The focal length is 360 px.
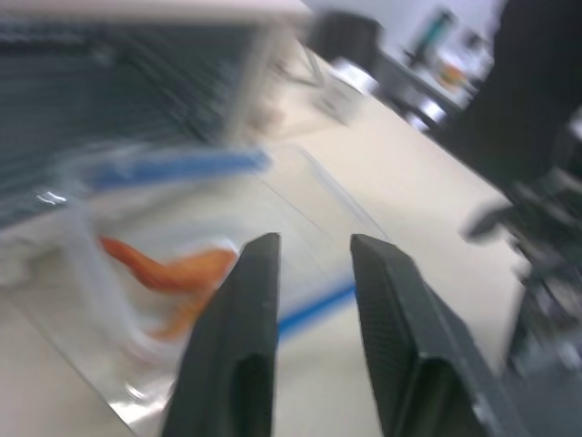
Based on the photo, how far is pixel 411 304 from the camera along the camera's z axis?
0.065 m

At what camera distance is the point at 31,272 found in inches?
9.06

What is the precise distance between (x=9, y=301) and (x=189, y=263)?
109 millimetres

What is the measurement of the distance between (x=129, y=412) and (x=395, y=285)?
20.9 cm

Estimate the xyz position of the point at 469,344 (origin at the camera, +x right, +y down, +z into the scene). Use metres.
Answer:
(0.031, 0.021, 0.061)

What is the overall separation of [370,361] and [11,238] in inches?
9.38

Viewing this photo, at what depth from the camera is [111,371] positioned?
22.1 cm

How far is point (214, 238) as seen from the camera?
0.992 ft

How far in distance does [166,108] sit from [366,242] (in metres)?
0.311

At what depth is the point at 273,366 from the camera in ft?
0.199

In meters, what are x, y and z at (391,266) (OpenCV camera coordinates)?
(0.021, 0.010, 0.074)

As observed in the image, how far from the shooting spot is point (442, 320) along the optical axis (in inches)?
2.50

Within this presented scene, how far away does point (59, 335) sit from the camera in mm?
223

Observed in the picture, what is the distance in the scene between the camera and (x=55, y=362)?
0.209m

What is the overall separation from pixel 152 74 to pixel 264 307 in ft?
1.166

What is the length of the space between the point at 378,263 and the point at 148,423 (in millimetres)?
202

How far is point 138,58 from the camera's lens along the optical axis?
35.1cm

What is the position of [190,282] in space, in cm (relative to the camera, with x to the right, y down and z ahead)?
(-6.9, 4.3, 24.6)
